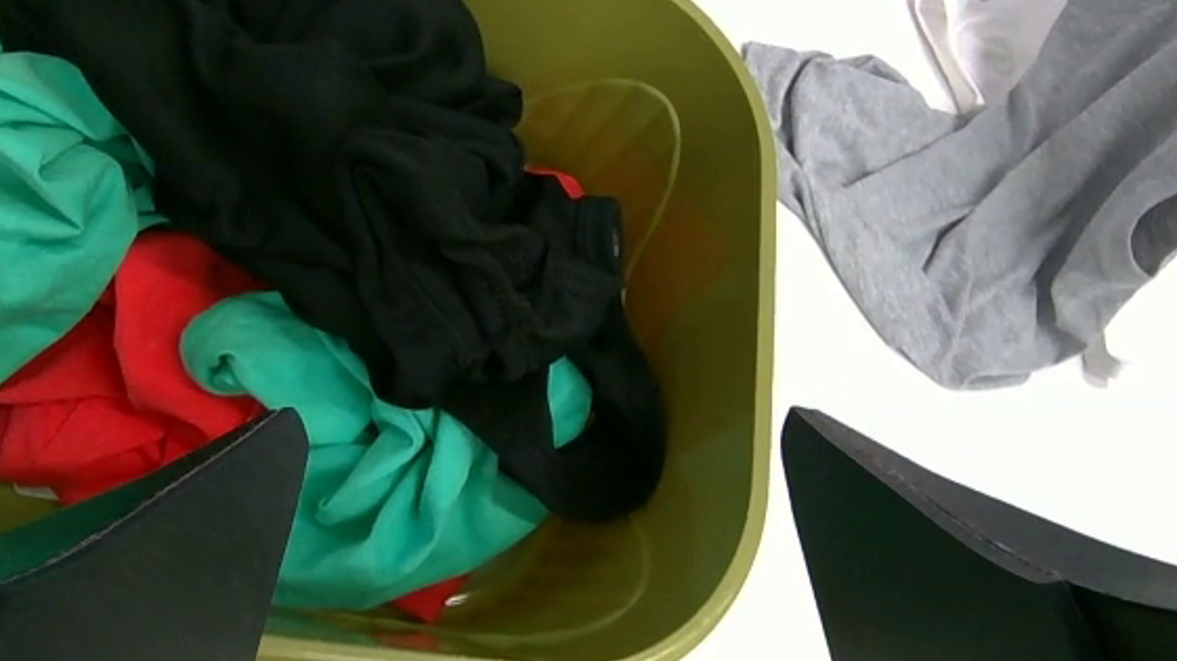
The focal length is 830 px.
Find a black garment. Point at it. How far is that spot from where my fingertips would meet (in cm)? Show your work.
Where the fingertips would meet: at (541, 422), depth ≈ 14.9 cm
Black garment: at (296, 74), depth ≈ 25.1 cm
Ahead = object depth - fingertip depth = 25.1 - 14.9 = 10.2 cm
Right of the fingertips ≈ -7.6 cm
Down from the fingertips ≈ -9.5 cm
Total distance = √(ahead² + right² + down²) = √(10.2² + (-7.6)² + (-9.5)²) = 15.9 cm
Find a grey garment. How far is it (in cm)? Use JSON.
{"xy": [991, 236], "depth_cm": 60.5}
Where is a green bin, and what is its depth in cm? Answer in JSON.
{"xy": [584, 609], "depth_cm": 31.1}
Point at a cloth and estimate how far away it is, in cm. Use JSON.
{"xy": [11, 194], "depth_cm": 26.0}
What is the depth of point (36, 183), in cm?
24.9
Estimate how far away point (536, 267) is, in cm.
28.7
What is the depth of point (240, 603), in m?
0.120
